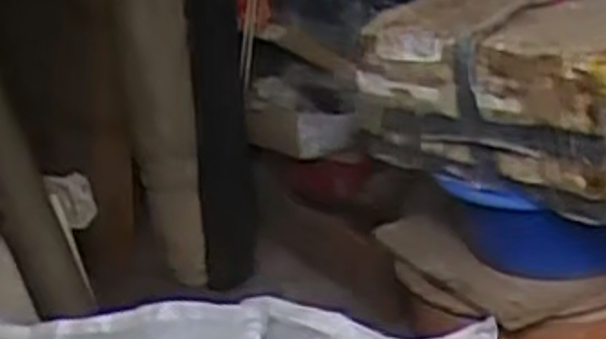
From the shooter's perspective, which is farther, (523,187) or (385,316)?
(385,316)

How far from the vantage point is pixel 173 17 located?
2573 millimetres

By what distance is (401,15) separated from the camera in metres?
1.660

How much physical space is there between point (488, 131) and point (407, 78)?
0.173m

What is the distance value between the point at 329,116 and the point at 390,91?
0.895 meters

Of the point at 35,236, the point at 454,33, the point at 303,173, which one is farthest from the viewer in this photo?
the point at 303,173

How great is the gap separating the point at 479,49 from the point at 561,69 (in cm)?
17.5

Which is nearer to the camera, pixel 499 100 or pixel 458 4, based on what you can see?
pixel 499 100

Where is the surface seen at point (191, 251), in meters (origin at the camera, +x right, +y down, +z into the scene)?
(-0.301, 0.222, 2.787)

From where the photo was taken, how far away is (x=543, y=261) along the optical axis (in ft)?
5.077

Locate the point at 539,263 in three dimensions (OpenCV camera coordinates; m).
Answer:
(0.369, 0.147, 1.562)

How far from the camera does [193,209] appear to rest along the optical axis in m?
2.740

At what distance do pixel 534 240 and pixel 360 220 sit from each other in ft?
3.006

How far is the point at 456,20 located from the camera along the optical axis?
1584 millimetres

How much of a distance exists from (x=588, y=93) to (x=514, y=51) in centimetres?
15.5

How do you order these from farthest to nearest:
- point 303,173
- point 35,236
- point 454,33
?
1. point 303,173
2. point 35,236
3. point 454,33

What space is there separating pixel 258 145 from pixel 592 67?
1527 mm

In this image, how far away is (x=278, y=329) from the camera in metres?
0.955

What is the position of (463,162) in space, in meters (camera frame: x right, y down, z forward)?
(0.240, -0.011, 1.511)

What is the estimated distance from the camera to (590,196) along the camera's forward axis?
1316 millimetres

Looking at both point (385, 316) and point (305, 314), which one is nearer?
point (305, 314)

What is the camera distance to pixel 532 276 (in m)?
1.604

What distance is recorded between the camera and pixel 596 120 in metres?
1.281
